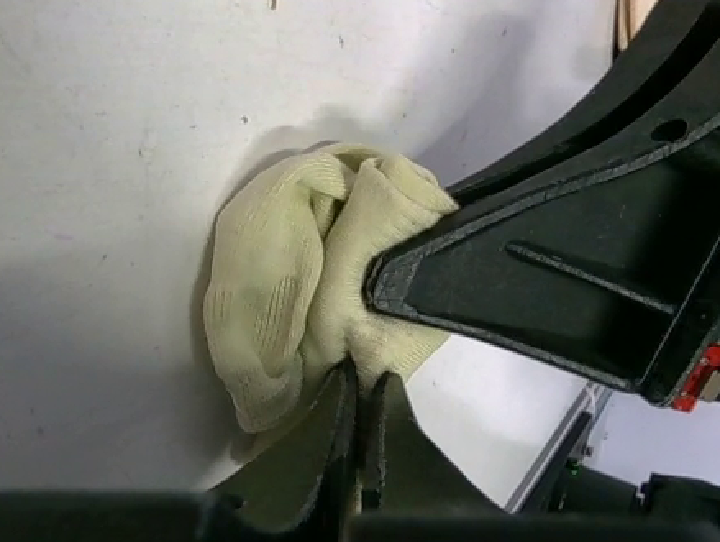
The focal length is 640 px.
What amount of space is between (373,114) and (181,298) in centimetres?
7.2

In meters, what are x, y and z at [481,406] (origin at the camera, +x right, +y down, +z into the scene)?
(0.060, 0.066, 0.308)

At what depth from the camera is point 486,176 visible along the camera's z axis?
15.9 cm

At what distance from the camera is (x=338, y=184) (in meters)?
0.141

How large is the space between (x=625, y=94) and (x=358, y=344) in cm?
9.5

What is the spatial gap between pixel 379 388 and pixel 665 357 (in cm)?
8.1

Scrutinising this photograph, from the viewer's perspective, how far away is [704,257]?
5.97 inches

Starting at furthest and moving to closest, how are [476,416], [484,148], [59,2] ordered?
[476,416] → [484,148] → [59,2]

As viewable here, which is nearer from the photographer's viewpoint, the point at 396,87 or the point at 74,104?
the point at 74,104

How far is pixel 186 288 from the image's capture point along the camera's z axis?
0.409ft

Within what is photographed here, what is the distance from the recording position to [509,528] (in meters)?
0.032

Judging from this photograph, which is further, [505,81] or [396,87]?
[505,81]

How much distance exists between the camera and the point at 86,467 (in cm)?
11.3

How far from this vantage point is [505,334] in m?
0.154

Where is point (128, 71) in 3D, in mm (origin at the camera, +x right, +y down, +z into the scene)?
(-36, -31, 104)

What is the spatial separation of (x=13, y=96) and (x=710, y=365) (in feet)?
0.524

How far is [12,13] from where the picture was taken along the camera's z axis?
0.287 feet

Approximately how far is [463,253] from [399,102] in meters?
0.054

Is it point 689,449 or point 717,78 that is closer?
point 717,78

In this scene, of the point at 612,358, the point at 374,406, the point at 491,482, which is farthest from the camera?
the point at 491,482

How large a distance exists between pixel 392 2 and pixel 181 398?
107mm

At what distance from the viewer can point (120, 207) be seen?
10.8 cm

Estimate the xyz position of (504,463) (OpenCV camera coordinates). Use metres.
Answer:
(0.087, 0.116, 0.376)
